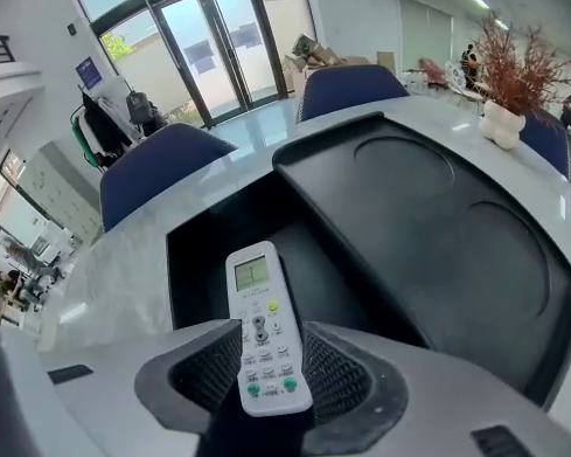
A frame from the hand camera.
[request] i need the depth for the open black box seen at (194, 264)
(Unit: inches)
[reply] 6.5
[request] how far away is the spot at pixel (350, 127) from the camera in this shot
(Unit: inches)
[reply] 6.2
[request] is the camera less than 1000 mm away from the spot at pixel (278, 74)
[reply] Nope.
